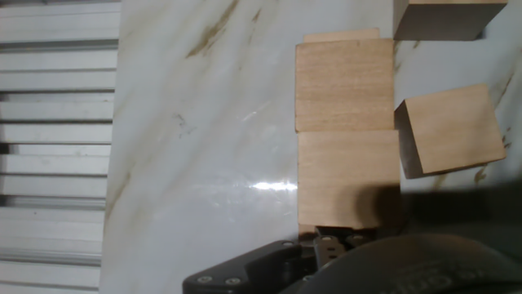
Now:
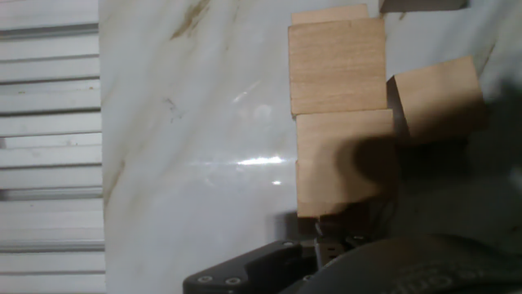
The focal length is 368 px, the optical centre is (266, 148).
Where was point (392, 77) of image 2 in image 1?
[403, 102]
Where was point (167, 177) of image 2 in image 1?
[171, 193]
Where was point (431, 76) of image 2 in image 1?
[443, 103]
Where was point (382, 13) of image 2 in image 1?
[396, 41]
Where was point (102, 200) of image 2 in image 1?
[104, 212]
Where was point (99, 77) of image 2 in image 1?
[114, 90]
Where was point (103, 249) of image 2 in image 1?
[99, 264]
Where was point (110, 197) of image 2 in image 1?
[112, 209]
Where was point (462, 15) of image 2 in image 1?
[477, 46]
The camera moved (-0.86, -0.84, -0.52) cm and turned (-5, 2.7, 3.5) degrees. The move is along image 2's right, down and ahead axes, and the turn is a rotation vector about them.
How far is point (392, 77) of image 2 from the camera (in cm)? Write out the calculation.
In image 1: (403, 102)
Lens distortion: small
With the camera's turn undone = (403, 102) rotated by (5, -2.7, -3.5) degrees = (382, 62)
Shift in y = 62 − 77 = -15 px
Pixels from centre = 62 − 148 = -86 px
Depth = (focal length × move down − pixels from centre × move ahead) ÷ shift = (368 × (-0.84) − (-86) × (-0.52)) ÷ (-15) = (-309.12 − 44.72) ÷ (-15) = -353.84 ÷ (-15) = 23.6 cm
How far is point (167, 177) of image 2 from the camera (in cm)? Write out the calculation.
In image 1: (171, 193)
Lens distortion: small
With the camera's turn undone = (171, 193) rotated by (5, -2.7, -3.5) degrees = (155, 167)
Shift in x = 155 − 167 = -12 px
Pixels from centre = 155 − 266 = -111 px
Depth = (focal length × move right − pixels from centre × move ahead) ÷ shift = (368 × (-0.86) − (-111) × (-0.52)) ÷ (-12) = (-316.48 − 57.72) ÷ (-12) = -374.2 ÷ (-12) = 31.2 cm
